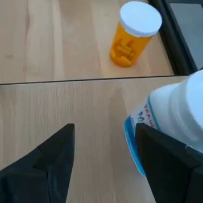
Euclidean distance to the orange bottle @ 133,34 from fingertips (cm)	12
